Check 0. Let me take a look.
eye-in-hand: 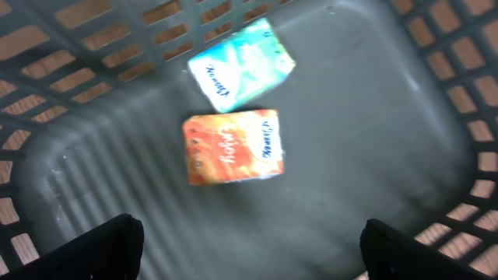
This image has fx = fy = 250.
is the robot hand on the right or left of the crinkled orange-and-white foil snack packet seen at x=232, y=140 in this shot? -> right
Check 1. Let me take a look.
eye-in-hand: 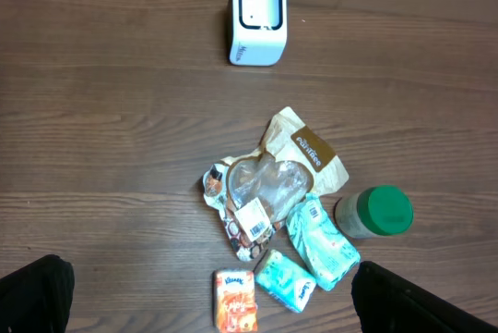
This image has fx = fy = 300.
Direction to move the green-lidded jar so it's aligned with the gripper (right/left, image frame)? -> left
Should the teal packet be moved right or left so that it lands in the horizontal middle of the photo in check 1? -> left
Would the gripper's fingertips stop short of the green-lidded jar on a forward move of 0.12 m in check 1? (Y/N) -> Y
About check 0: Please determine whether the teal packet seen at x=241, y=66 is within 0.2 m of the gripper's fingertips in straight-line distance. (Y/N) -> Y
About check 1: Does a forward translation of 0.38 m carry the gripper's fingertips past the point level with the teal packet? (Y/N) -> Y
